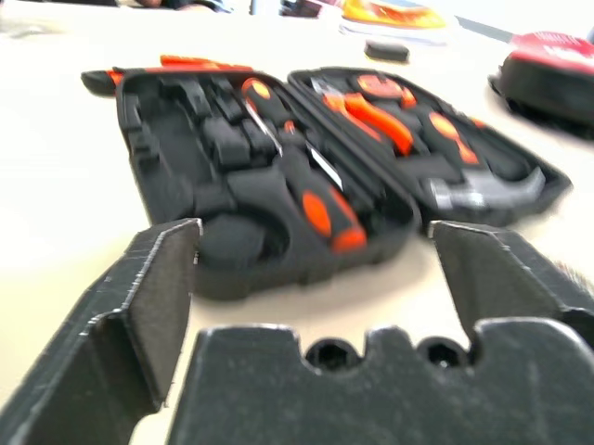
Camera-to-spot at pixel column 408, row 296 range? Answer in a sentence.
The distance from the camera to the spot at pixel column 408, row 296 is 18.9 cm.

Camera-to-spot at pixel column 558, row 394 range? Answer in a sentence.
The distance from the camera to the spot at pixel column 558, row 394 is 4.2 cm.

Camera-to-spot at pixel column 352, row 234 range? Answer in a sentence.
The distance from the camera to the spot at pixel column 352, row 234 is 19.2 cm.

